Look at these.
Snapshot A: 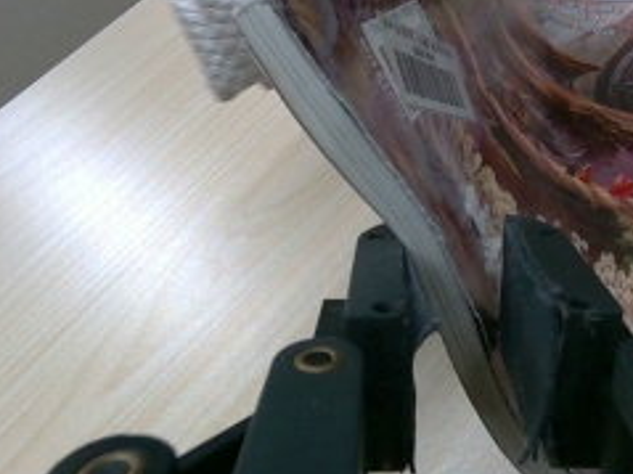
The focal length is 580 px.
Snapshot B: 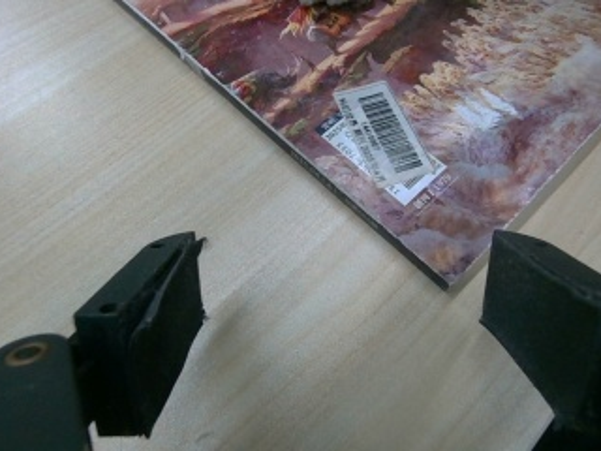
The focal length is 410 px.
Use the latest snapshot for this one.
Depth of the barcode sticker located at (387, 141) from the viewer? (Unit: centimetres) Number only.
12.9
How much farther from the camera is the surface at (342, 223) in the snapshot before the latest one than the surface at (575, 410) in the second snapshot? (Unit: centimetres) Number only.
16.3
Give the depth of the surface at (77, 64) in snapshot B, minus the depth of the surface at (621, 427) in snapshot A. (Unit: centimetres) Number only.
9.8
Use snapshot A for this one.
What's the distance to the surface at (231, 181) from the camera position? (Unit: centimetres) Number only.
28.3
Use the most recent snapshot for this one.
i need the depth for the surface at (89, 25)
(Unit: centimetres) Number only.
17.0
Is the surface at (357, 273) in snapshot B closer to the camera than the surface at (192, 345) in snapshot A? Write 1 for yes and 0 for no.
1
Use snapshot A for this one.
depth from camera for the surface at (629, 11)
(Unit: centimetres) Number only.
21.5
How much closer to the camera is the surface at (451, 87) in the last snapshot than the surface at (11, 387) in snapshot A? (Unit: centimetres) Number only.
12.1
